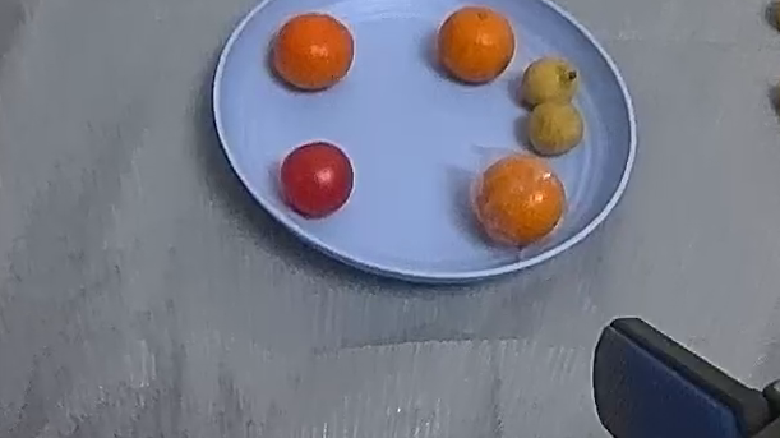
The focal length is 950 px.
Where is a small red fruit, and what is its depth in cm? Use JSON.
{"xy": [315, 179], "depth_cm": 40.5}
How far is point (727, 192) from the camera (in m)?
0.428
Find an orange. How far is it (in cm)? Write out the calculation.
Location: (308, 52)
Opposite edges: (271, 52), (352, 52)
Size in pixels = 352 − 271 = 81 px
True size ≈ 3.9 cm
Depth = focal length × true size / size in pixels = 950 × 3.9 / 81 = 45.7 cm
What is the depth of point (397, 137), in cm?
44.6
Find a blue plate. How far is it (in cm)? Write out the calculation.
Location: (415, 133)
Opposite edges: (213, 78), (633, 162)
Size in pixels = √((633 − 213)² + (162 − 78)²) = 428 px
True size ≈ 19.9 cm
Depth = focal length × true size / size in pixels = 950 × 19.9 / 428 = 44.2 cm
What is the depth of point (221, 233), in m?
0.408
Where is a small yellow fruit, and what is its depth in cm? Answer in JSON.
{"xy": [557, 121], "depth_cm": 43.3}
